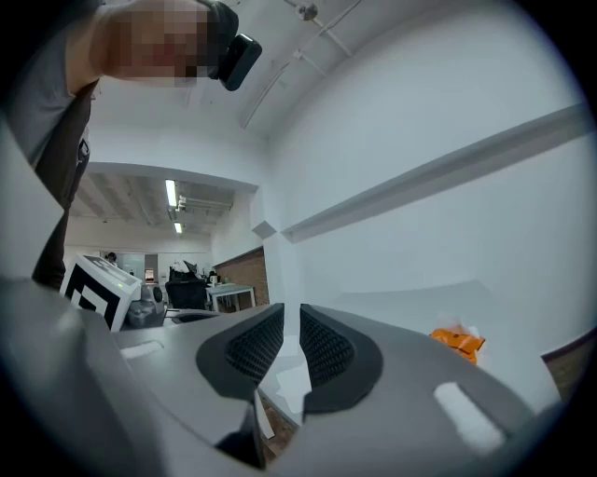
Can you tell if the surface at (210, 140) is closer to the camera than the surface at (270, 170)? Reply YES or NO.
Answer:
YES
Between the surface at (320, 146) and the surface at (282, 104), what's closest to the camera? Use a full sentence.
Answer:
Of the two, the surface at (320, 146) and the surface at (282, 104), the one nearest the camera is the surface at (320, 146).
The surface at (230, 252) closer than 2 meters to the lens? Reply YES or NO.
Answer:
NO
